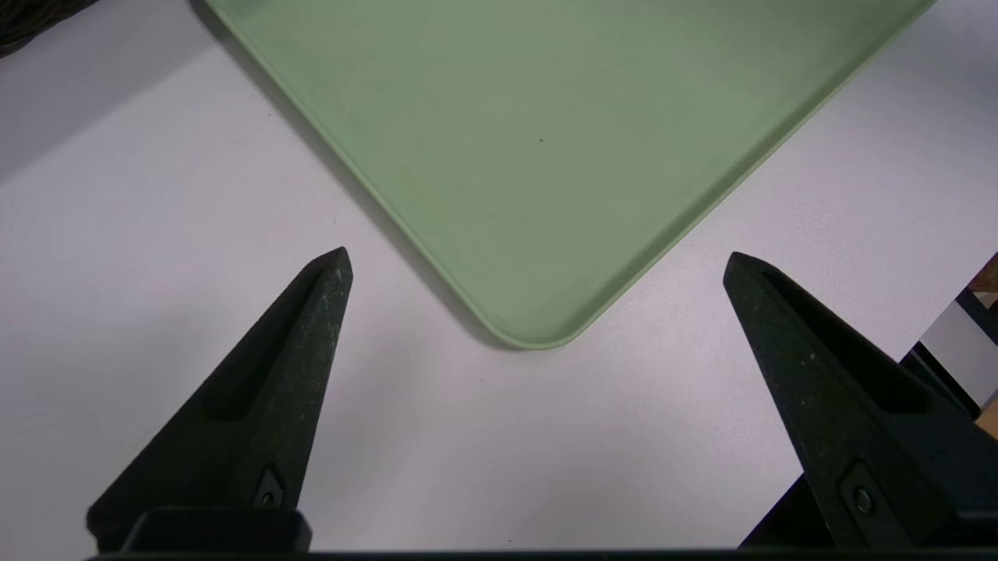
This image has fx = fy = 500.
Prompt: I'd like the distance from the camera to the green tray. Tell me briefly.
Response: Looking through the camera, the green tray is about 266 millimeters away.

